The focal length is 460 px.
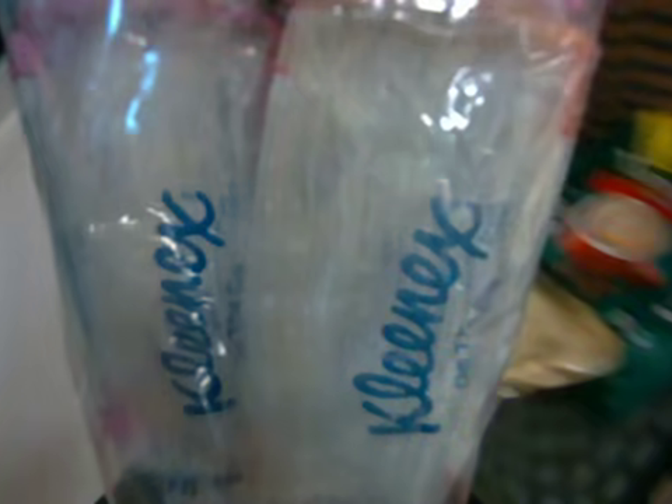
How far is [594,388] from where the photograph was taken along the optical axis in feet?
1.26

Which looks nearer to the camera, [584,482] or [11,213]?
[11,213]

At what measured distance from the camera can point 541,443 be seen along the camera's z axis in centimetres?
39.4

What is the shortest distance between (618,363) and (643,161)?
0.18 meters

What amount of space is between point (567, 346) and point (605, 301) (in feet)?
0.15

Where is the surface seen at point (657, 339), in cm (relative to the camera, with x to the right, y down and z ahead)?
(24.1, 6.6, 36.1)

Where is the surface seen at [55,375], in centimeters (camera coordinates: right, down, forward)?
(-25.5, 11.3, 38.9)

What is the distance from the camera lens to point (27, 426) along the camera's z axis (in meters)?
0.39

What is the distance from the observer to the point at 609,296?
0.38 metres

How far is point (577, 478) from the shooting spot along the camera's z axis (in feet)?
1.24

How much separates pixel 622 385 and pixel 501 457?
11.1 centimetres

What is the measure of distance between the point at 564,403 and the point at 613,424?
0.04 meters

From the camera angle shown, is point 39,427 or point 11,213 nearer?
point 11,213

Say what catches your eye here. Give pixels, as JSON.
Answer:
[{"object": "Kleenex pack", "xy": [310, 252]}]

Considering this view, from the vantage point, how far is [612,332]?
37.1 centimetres

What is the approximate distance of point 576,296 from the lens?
391mm

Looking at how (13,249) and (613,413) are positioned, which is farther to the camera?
(613,413)

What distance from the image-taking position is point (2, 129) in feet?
0.90
